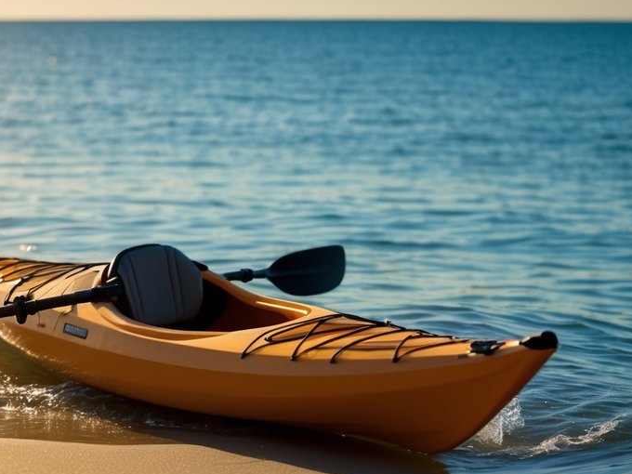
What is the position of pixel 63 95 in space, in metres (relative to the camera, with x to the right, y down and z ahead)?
(-7.88, -4.43, 35.40)

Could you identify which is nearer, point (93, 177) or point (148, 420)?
point (148, 420)

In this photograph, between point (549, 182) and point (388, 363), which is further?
point (549, 182)

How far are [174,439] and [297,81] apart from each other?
128 ft

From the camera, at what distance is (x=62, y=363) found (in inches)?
267

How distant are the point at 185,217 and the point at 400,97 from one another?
2379cm

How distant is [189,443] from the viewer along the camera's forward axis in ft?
18.6

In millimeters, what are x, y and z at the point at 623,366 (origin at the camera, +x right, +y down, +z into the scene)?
(2006, 850, 7586)

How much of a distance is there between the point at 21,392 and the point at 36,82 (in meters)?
37.7

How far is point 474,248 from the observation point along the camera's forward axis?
11875mm

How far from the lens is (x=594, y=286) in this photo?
33.8 feet

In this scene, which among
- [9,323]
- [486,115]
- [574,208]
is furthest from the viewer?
[486,115]

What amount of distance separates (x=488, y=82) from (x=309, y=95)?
11.0m

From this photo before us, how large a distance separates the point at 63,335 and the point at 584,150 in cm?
1738

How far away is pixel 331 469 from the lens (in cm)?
526

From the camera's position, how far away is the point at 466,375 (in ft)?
16.5

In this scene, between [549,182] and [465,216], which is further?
[549,182]

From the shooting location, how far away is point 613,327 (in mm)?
8687

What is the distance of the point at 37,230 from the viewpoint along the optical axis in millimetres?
12456

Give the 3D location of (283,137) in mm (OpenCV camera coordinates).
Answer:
(-673, -2086, 23919)

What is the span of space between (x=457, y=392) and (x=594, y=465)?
1.05m

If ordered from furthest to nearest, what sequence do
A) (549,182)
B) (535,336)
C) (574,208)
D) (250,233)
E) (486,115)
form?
(486,115), (549,182), (574,208), (250,233), (535,336)

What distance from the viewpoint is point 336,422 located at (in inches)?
219
